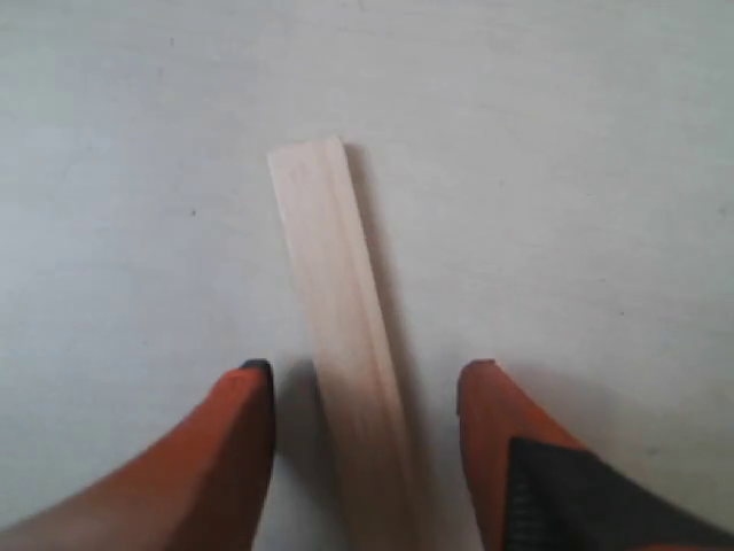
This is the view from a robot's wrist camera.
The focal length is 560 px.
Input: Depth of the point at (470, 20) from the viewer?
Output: 0.134 meters
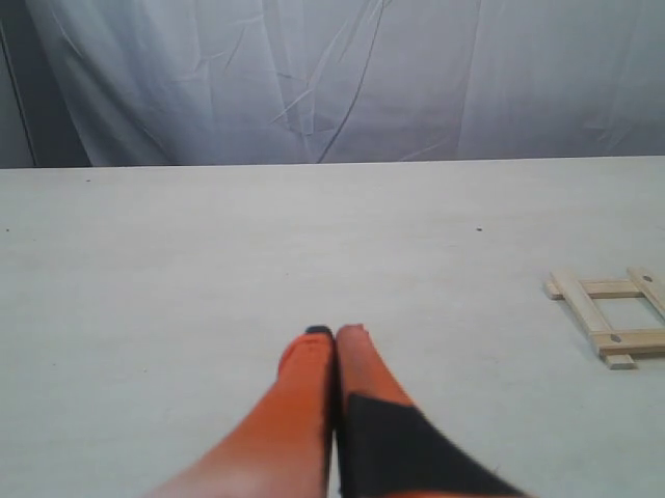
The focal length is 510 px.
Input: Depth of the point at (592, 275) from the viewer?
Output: 0.486 meters
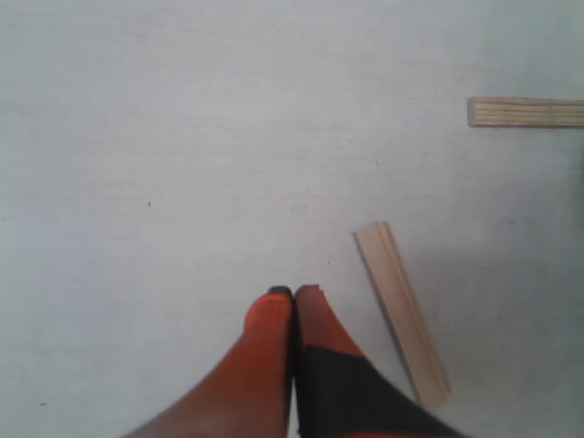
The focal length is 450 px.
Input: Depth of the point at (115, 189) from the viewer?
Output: 0.218 meters
